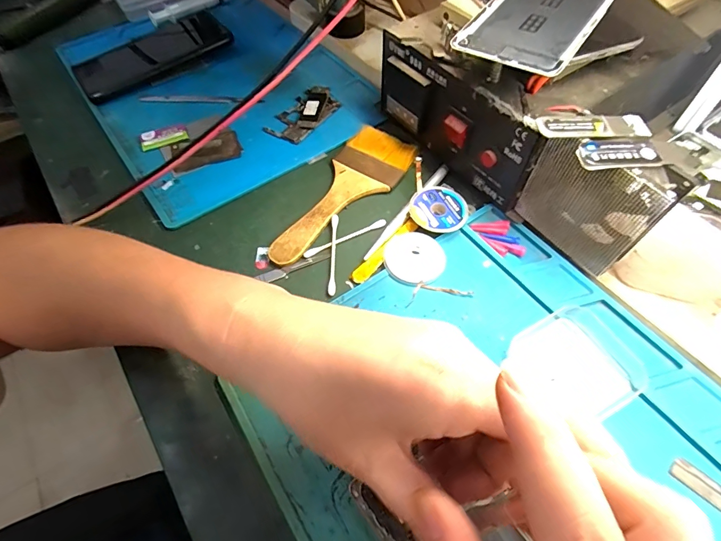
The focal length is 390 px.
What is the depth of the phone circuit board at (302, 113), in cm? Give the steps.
Edge pixels: (273, 136), (328, 87)
Physical span across the view ≈ 7.3 cm
Span in the image = sqrt((328 - 273)^2 + (136 - 87)^2) = 74 px
Distance from the camera = focal length * physical span / span in the image = 390 * 7.3 / 74 = 38.5 cm
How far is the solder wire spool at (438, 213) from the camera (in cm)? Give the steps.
Edge pixels: (408, 211), (468, 211)
Physical span across the view ≈ 4.8 cm
Span in the image = 468 - 408 = 60 px
Distance from the camera = focal length * physical span / span in the image = 390 * 4.8 / 60 = 31.2 cm
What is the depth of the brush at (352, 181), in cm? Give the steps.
Edge pixels: (390, 135), (280, 266)
Physical span across the view ≈ 14.4 cm
Span in the image = sqrt((390 - 280)^2 + (266 - 135)^2) = 171 px
Distance from the camera = focal length * physical span / span in the image = 390 * 14.4 / 171 = 32.8 cm
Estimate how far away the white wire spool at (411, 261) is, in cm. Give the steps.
Edge pixels: (383, 258), (446, 258)
Physical span across the view ≈ 4.7 cm
Span in the image = 446 - 383 = 63 px
Distance from the camera = focal length * physical span / span in the image = 390 * 4.7 / 63 = 29.1 cm
